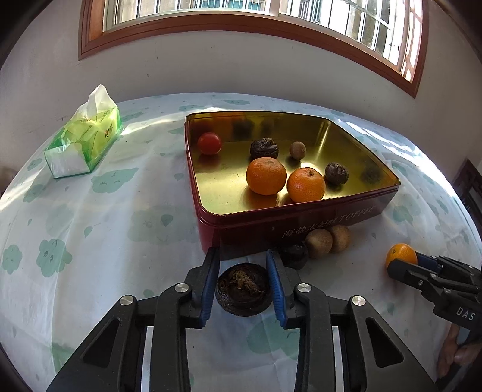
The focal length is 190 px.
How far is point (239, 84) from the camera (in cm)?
55.3
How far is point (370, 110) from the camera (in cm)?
60.4
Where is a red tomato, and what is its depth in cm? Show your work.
Pixel: (210, 143)
Opposite edges: (199, 149), (220, 138)
Size in the image = √((220 - 199)² + (149 - 138)²) = 24 px
Physical size ≈ 2.9 cm
Distance from the camera = focal length · physical size / size in the image = 190 · 2.9 / 24 = 23.0 cm
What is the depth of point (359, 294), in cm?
12.2
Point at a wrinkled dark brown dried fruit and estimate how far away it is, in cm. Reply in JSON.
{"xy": [265, 147], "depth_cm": 22.2}
